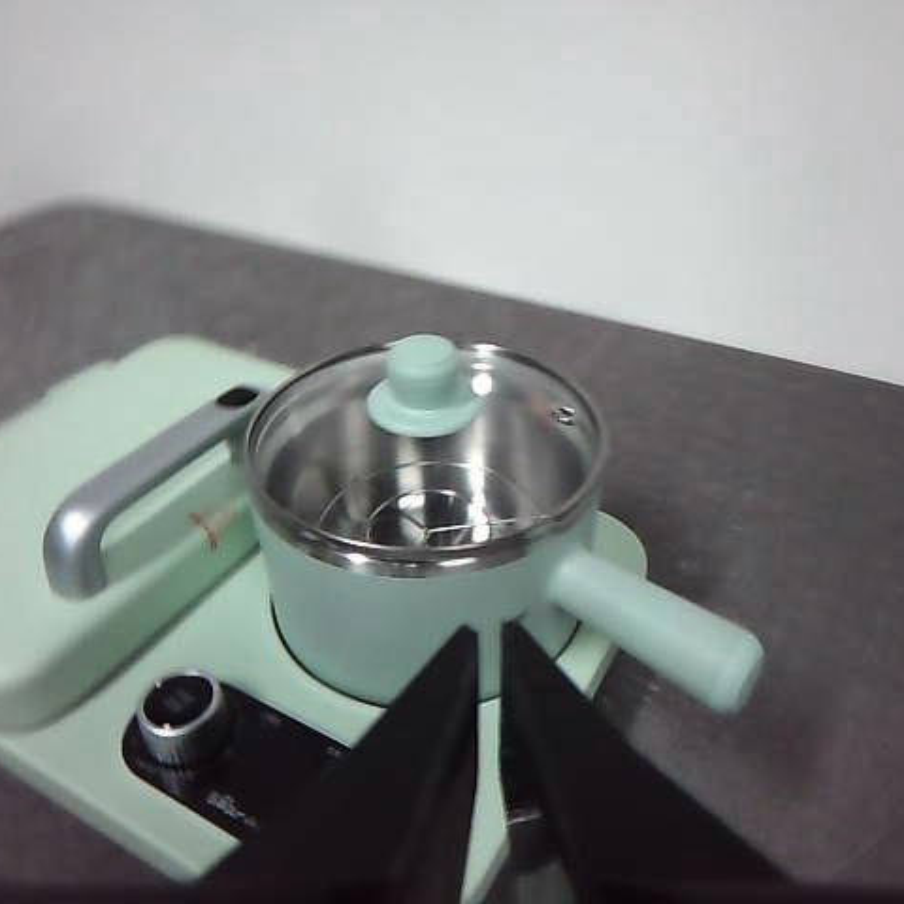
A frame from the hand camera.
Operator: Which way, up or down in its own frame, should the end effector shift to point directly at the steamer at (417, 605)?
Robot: down
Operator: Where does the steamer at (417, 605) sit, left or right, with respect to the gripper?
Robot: left
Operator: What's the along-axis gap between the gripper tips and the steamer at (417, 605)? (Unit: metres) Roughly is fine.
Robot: approx. 0.18 m
